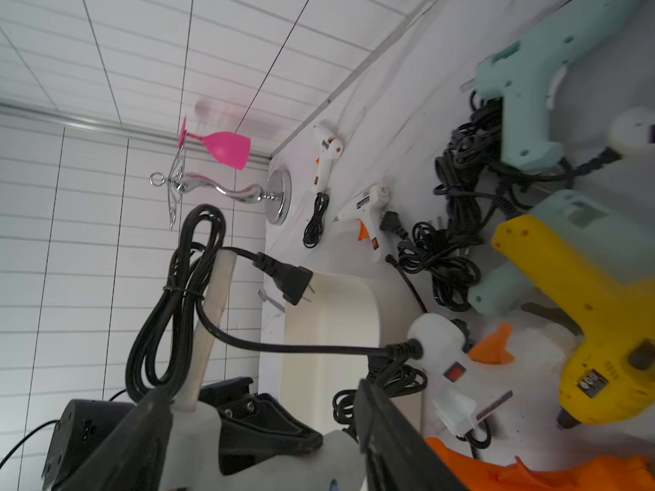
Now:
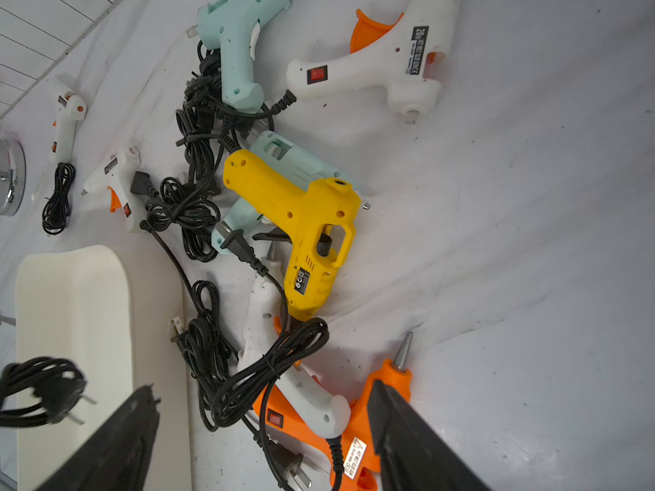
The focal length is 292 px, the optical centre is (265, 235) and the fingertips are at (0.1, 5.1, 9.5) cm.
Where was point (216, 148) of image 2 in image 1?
[486, 207]
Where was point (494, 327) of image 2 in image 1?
out of view
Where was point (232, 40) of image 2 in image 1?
[522, 94]
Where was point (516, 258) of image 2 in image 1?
out of view
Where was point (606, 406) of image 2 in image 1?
out of view
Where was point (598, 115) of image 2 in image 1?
out of view
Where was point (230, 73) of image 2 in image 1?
[516, 131]
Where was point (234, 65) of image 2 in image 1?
[522, 123]
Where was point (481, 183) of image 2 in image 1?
out of view
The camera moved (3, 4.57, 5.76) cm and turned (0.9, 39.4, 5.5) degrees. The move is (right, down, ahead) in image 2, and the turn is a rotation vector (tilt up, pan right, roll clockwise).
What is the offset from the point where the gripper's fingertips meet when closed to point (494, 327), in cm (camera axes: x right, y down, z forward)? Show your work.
Match in image 1: out of view, so can't triangulate
Depth ≈ 18.7 cm
Right of the camera ≈ 14.8 cm
Down from the camera ≈ 5.5 cm
From the fingertips = (right, down, depth) − fingertips = (14.8, 5.5, 18.7) − (0.1, 5.1, 9.5) = (14.7, 0.4, 9.2) cm
Between the fingers? no
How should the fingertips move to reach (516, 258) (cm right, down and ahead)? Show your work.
Match in image 1: out of view, so can't triangulate
Depth ≈ 18.2 cm
Right of the camera = (x − centre x) × depth / focal length = (516 − 265) × 18.2 / 292 = 15.6 cm
Down from the camera = (y − centre y) × depth / focal length = (258 − 235) × 18.2 / 292 = 1.4 cm
From the fingertips = (right, down, depth) − fingertips = (15.6, 1.4, 18.2) − (0.1, 5.1, 9.5) = (15.5, -3.7, 8.7) cm
Between the fingers? no
